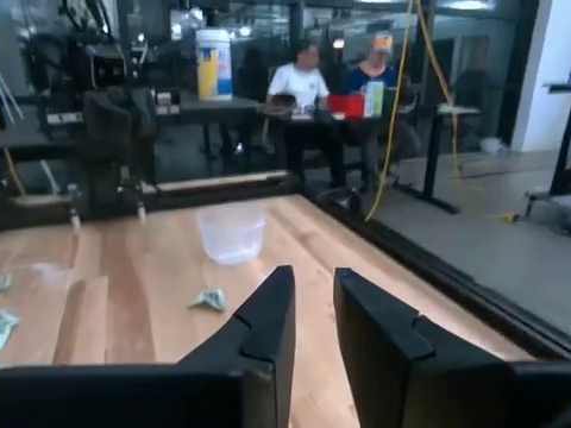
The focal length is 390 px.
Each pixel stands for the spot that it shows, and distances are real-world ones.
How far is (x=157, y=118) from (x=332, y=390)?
0.430 meters

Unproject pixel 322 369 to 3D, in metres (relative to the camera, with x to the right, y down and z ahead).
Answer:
(0.033, 0.138, 0.341)

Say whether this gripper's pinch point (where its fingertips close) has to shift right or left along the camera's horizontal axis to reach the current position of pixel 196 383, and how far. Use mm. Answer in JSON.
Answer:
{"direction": "left", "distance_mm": 18}

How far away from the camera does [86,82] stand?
0.519m

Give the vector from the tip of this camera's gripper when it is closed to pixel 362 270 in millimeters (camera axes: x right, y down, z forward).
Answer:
(91, 55, 398)

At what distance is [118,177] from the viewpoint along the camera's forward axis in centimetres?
67.7

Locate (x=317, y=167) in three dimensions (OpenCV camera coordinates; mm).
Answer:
(262, -392, 3232)

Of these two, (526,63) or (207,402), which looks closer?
(207,402)

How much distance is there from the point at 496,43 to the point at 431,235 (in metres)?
2.621

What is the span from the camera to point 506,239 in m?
2.574

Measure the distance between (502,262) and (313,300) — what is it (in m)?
2.243

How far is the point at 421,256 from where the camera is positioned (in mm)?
511

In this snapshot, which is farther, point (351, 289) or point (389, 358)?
point (351, 289)

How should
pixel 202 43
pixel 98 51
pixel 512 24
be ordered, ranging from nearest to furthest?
pixel 98 51 < pixel 202 43 < pixel 512 24

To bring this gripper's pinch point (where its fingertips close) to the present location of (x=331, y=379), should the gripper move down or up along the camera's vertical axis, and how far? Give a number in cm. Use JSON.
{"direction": "down", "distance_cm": 12.3}

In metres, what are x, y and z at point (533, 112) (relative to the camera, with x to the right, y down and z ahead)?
(2.672, -1.097, 4.149)

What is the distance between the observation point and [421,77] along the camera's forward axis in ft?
11.037

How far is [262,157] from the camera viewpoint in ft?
10.111

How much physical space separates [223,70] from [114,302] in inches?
36.53

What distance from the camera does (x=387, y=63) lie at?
8.919 ft

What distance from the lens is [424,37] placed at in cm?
338.5

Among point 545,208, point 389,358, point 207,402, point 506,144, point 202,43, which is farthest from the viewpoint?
point 506,144

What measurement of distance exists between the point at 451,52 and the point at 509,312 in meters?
4.230

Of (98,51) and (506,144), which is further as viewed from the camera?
(506,144)

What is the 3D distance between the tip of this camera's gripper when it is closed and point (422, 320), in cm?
3.9

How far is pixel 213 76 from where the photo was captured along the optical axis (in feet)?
3.888

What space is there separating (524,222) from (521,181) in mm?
1072
